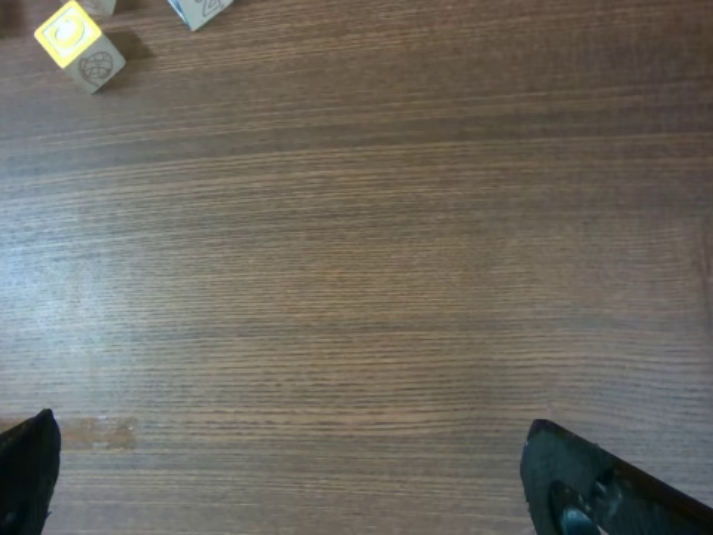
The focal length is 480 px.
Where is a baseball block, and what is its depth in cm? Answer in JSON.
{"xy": [76, 43], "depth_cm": 25.8}
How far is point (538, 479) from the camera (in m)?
0.089
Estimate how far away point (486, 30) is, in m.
0.264
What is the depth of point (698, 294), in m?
0.233
